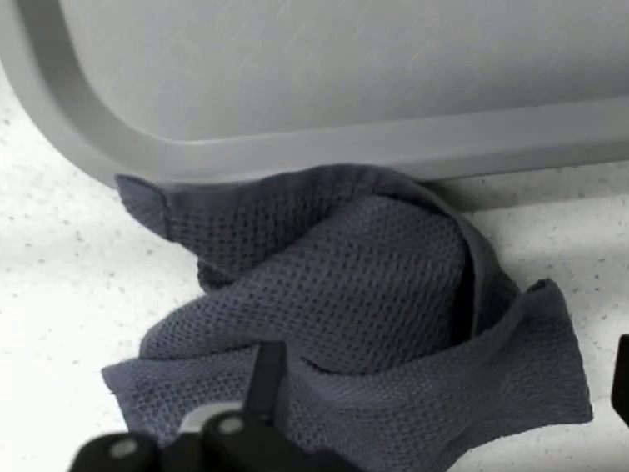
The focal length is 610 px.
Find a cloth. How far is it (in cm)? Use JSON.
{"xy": [351, 272], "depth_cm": 22.9}
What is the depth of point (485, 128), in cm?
23.8
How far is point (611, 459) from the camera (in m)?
0.36
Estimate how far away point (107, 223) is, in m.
0.26
